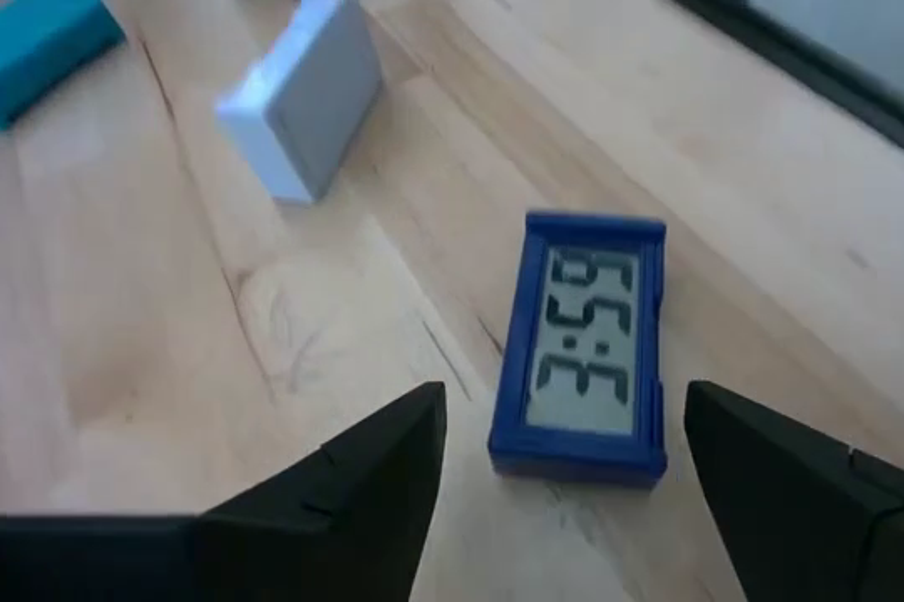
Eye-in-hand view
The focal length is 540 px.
### Someone behind the camera is looking at the teal block at <41, 49>. Which way should they turn their head to see the clock at <585, 363>, left or right?
Right.

### If a robot cleared objects in order of distance from the camera, farthest first, would the teal block at <41, 49> be cleared before the clock at <585, 363>?
Yes.

### A vertical line sweeps across the photo from right to left. Which does it reach last, the teal block at <41, 49> or the clock at <585, 363>?
The teal block.

### Suppose a depth sensor read the clock at <585, 363> as exactly as far away as the teal block at <41, 49>, and the reading for the teal block at <41, 49> was accurate. Was the reading for the clock at <585, 363> too low or too high?
Too high.

